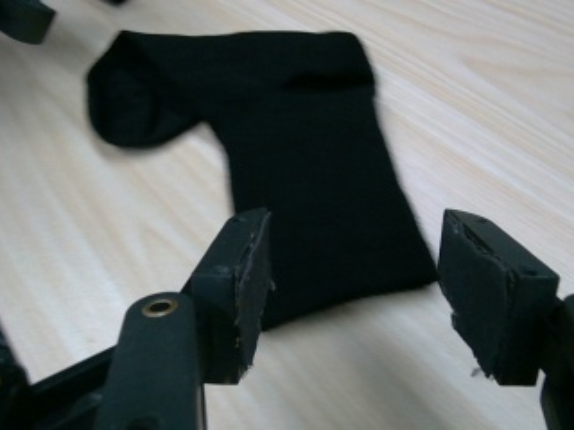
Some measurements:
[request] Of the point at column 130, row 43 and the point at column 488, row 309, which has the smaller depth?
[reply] the point at column 488, row 309
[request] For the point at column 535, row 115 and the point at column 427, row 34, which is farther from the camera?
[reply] the point at column 427, row 34
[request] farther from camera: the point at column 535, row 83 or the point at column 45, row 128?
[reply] the point at column 45, row 128
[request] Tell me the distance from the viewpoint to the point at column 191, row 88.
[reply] 216 mm
